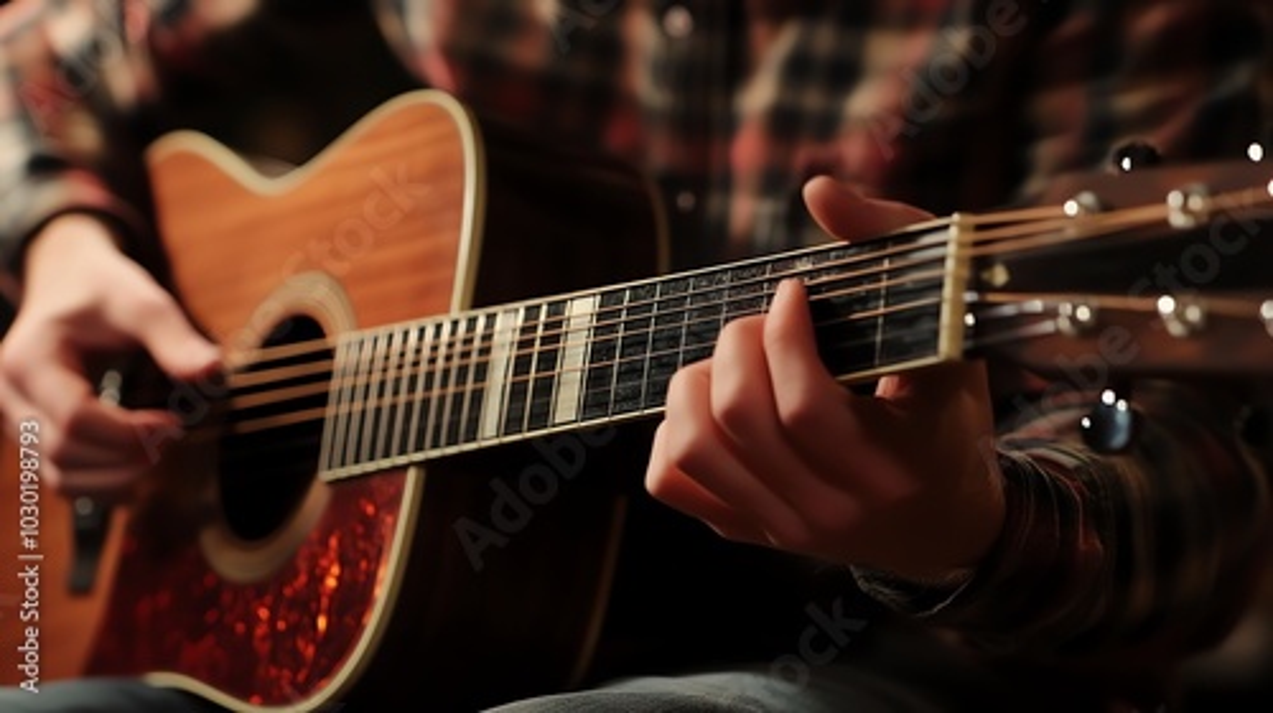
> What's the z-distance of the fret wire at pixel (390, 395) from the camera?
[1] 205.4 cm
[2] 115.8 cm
2
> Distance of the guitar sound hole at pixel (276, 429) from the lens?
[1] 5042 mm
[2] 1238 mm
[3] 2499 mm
2
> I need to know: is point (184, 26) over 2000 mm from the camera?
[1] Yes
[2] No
2
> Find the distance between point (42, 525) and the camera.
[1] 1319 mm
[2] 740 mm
1
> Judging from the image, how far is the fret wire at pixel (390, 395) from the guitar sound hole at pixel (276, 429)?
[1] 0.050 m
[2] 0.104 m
2
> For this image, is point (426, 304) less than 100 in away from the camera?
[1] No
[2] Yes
2
